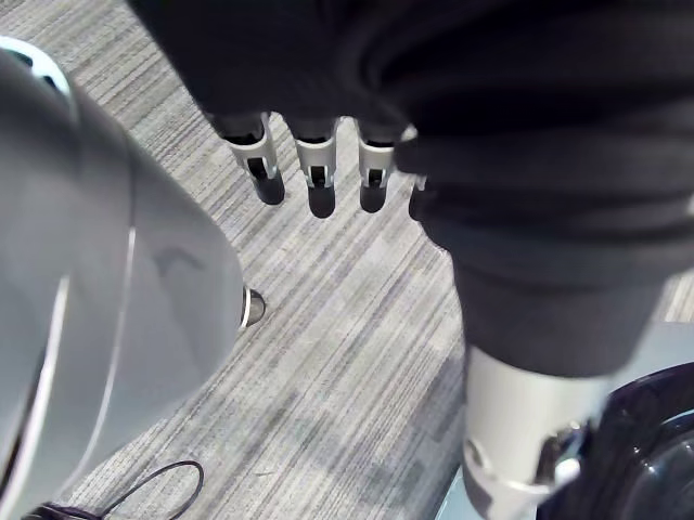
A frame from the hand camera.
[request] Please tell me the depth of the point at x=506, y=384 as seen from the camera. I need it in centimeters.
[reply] 9.5 cm.
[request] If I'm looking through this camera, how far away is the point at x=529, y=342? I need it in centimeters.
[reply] 8.7 cm.
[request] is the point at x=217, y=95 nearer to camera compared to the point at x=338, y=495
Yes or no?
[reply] Yes.
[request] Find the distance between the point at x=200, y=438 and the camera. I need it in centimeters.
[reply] 49.8 cm.
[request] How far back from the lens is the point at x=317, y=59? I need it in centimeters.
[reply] 7.2 cm.
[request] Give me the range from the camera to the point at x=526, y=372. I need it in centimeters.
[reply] 9.2 cm.
